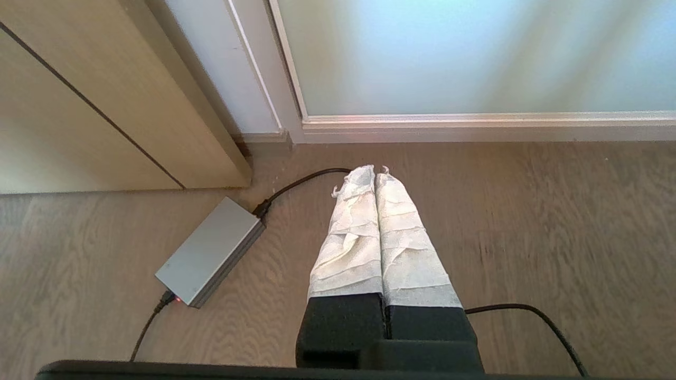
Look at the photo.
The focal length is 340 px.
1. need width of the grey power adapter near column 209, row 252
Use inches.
~4.6 in
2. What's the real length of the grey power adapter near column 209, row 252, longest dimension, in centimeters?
~21.8 cm
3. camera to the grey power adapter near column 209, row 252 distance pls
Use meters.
~0.716 m
